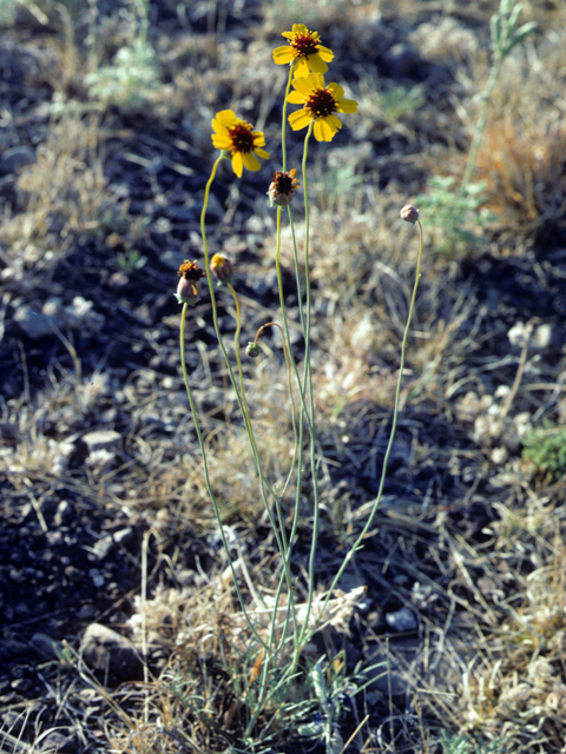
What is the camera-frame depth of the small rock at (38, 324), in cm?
113.7
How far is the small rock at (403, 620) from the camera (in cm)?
91.4
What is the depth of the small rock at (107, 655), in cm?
86.5
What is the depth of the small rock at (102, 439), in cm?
100.3
